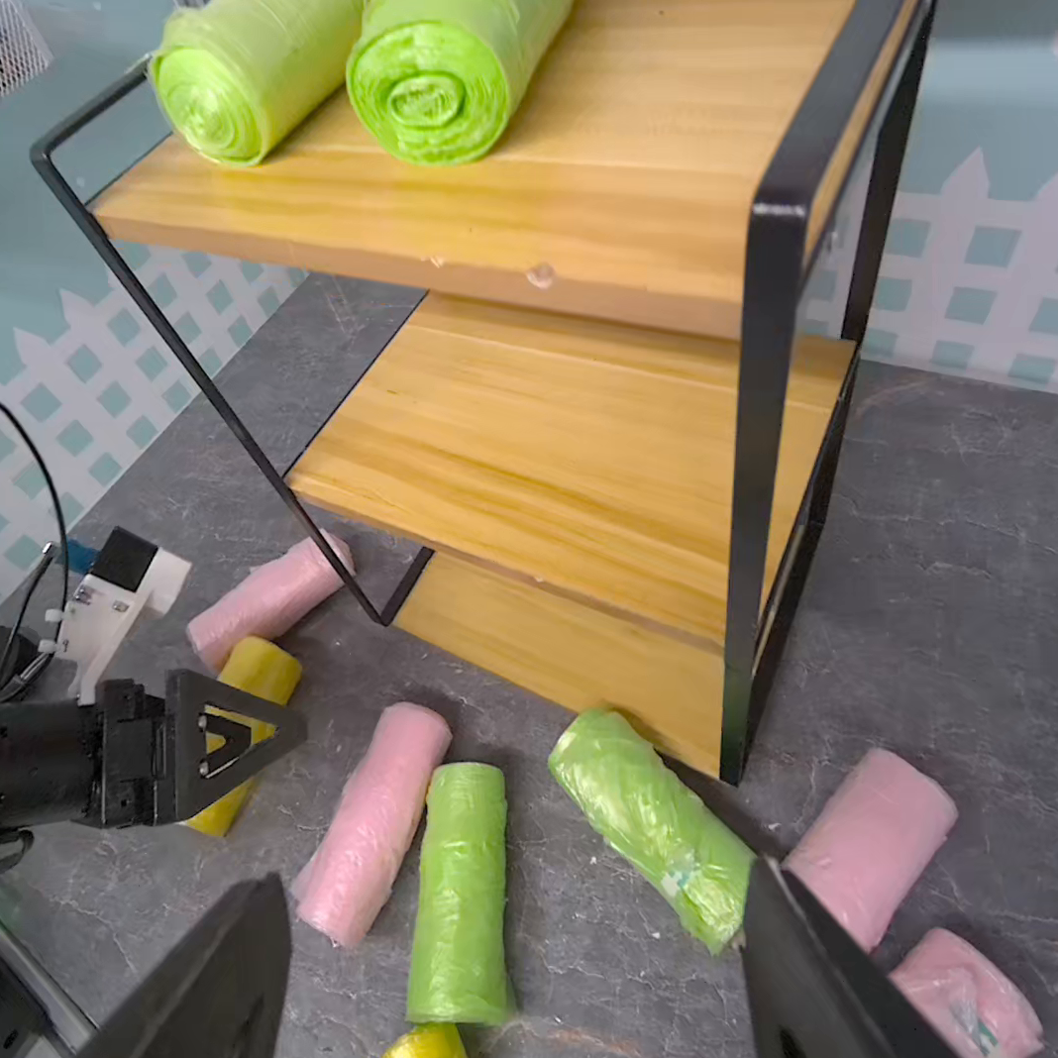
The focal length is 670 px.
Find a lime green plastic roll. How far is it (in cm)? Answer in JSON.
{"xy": [457, 966], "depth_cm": 36.8}
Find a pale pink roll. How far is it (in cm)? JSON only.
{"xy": [345, 884], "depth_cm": 40.4}
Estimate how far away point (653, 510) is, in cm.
35.3
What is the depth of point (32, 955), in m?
0.471
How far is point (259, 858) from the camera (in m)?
0.475
